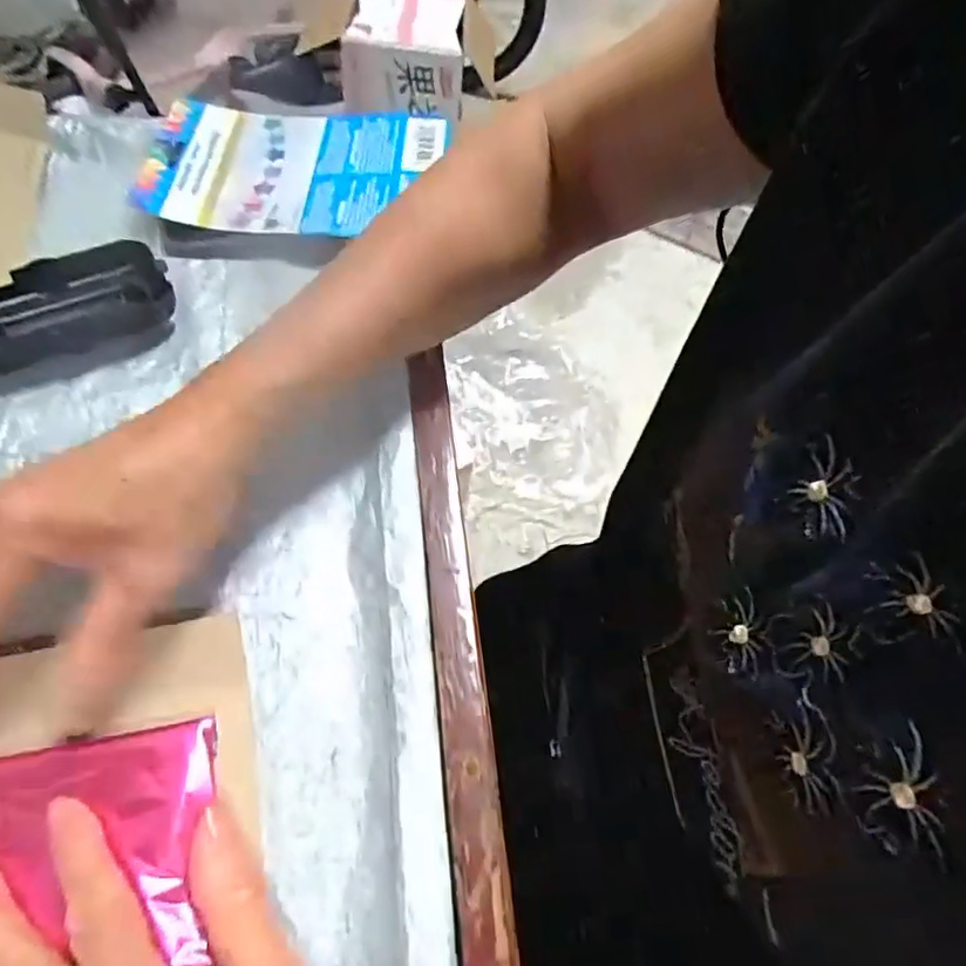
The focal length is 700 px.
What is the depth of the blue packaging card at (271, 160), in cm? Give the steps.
Opposite edges: (154, 140), (442, 156)
Physical size ≈ 18.2 cm
Apparent size = √((442 - 154)² + (156 - 140)²) = 288 px
Depth = focal length · physical size / apparent size = 700 · 18.2 / 288 = 44.2 cm
